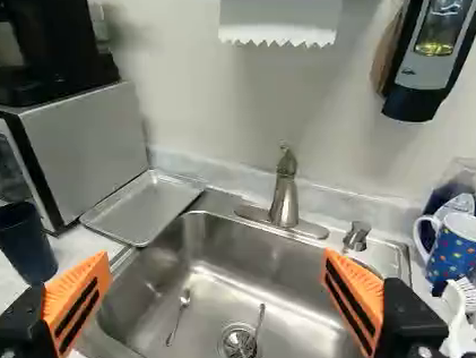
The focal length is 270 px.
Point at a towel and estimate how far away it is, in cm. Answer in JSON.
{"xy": [280, 17], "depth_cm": 43.0}
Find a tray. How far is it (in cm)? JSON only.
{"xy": [141, 207], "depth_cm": 79.8}
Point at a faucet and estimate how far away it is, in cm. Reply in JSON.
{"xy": [283, 196], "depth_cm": 51.7}
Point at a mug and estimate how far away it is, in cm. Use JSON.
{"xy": [457, 249], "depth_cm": 50.2}
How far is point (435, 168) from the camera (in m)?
0.610
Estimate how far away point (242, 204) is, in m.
0.813
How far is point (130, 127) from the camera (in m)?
0.812
